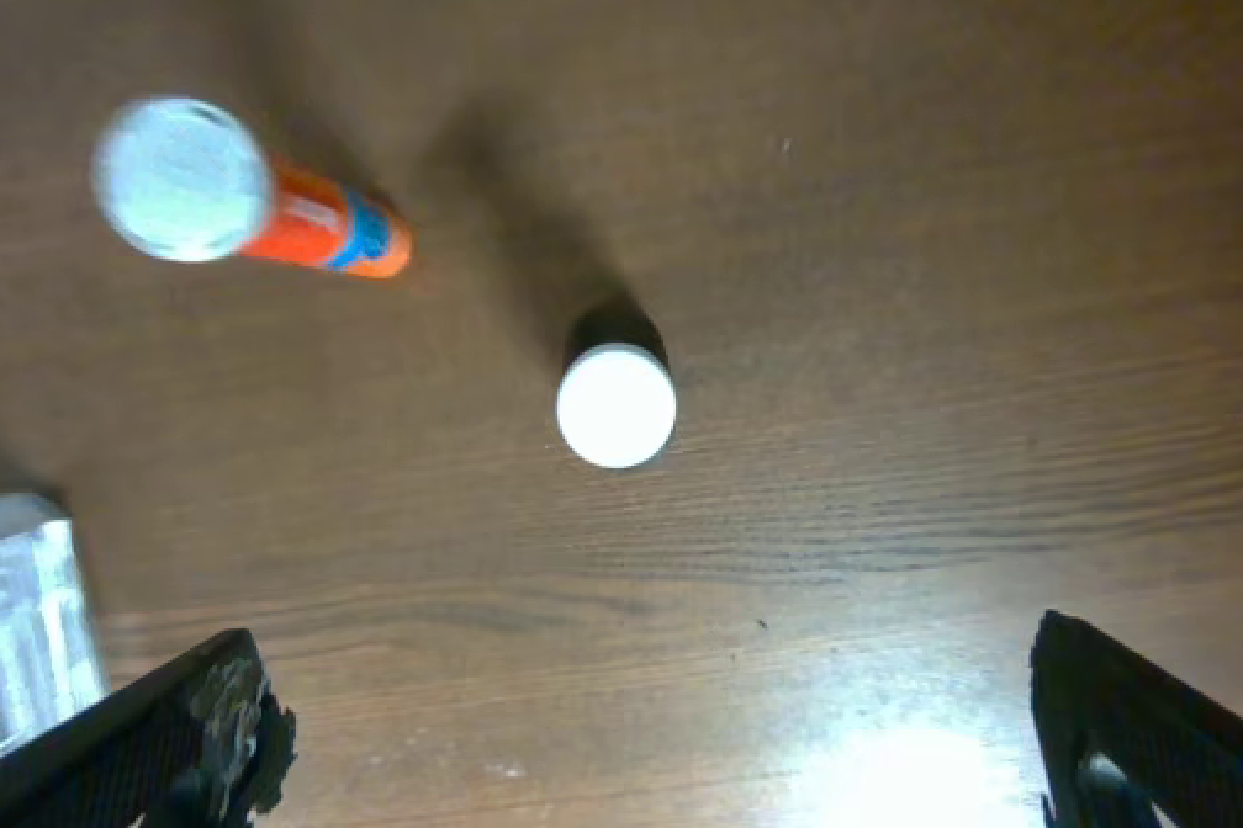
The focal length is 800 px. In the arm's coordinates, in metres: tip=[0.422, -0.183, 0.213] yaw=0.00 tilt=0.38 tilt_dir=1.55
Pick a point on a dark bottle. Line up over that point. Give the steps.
Dark bottle: at (617, 402)
Going straight down, the gripper lands at: (614, 445)
Error right in the picture ≈ 0.001 m
Error up in the picture ≈ 0.025 m
Picture right, in the arm's axes = (cos(yaw), sin(yaw)) = (cos(0.00), sin(0.00)) = (1.000, 0.000)
Picture up, in the arm's axes = (-sin(yaw), cos(yaw)) = (0.000, 1.000)
Move = error right × picture right + error up × picture up = 0.001 × (1.000, 0.000) + 0.025 × (0.000, 1.000) = (0.001, 0.025) m
New position = tip + move = (0.422, -0.183) + (0.001, 0.025) = (0.423, -0.158) m
Distance to move = √(0.001² + 0.025²) = 0.025 m
Lined up to begin with (within 0.02 m)? 0.025 ≥ 0.02, so no
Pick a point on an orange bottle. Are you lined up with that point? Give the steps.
Orange bottle: at (260, 200)
Going straight down, the gripper lands at: (614, 445)
Error right in the picture ≈ -0.079 m
Error up in the picture ≈ 0.071 m
Picture right, in the arm's axes = (cos(yaw), sin(yaw)) = (cos(0.00), sin(0.00)) = (1.000, 0.000)
Picture up, in the arm's axes = (-sin(yaw), cos(yaw)) = (0.000, 1.000)
Move = error right × picture right + error up × picture up = -0.079 × (1.000, 0.000) + 0.071 × (0.000, 1.000) = (-0.079, 0.071) m
New position = tip + move = (0.422, -0.183) + (-0.079, 0.071) = (0.343, -0.112) m
Distance to move = √((-0.079)² + 0.071²) = 0.106 m
Lined up (within 0.02 m)? 0.106 ≥ 0.02, so no
